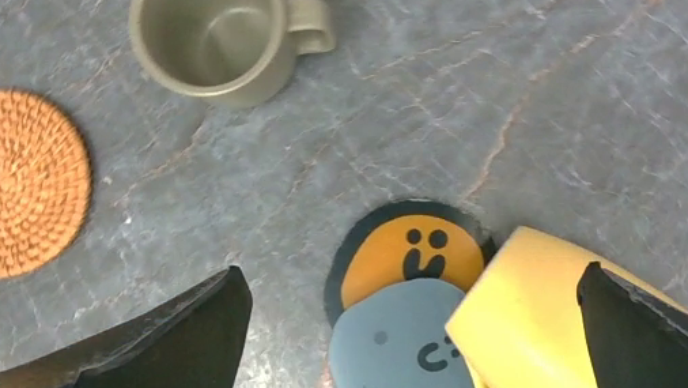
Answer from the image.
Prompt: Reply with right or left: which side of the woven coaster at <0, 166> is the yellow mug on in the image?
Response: Right.

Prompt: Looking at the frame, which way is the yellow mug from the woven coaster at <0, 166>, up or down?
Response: Down.

